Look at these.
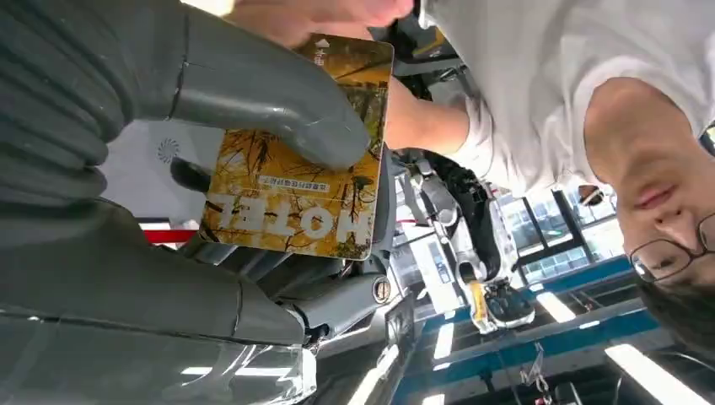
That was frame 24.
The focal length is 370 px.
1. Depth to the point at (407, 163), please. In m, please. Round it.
1.9 meters
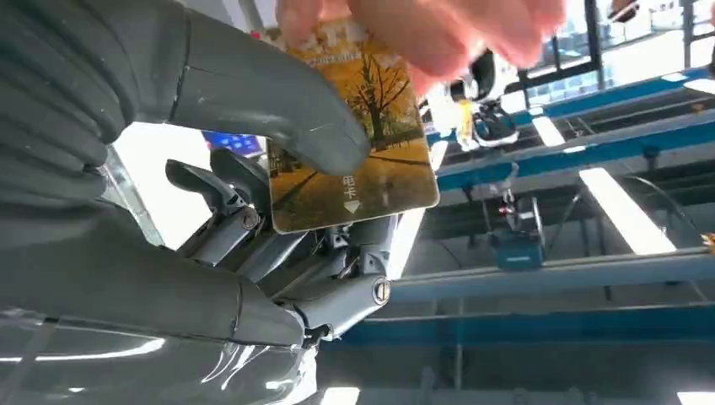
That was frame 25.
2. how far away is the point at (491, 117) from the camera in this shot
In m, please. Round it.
2.0 meters
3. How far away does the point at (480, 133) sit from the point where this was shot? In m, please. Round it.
2.0 meters
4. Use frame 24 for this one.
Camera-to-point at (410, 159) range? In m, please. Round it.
1.9 meters
